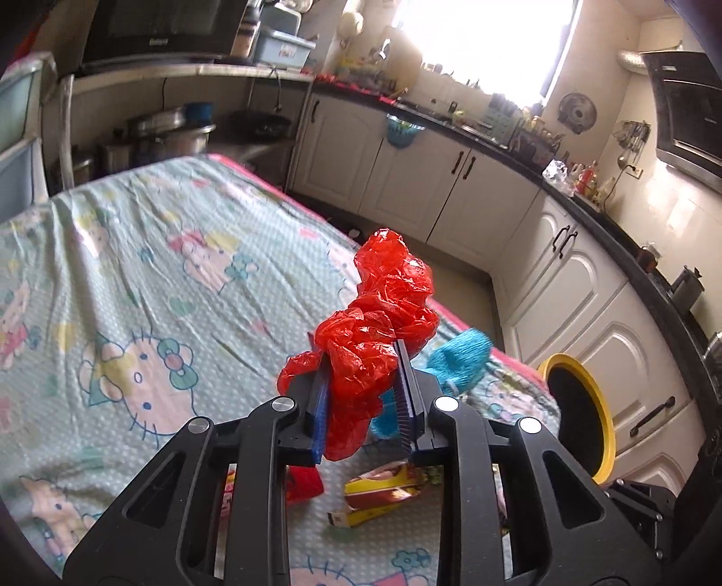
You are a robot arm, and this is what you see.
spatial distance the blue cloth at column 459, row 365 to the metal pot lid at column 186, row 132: 88 centimeters
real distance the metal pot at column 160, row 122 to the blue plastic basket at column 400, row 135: 97 centimeters
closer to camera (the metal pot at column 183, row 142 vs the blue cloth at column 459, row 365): the blue cloth
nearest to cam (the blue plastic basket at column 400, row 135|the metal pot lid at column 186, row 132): the metal pot lid
